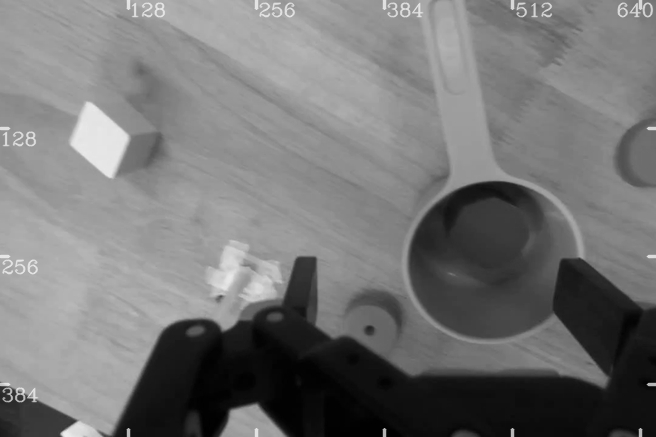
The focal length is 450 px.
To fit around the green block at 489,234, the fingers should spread 0.042 m.
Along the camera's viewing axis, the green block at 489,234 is 0.235 m out.
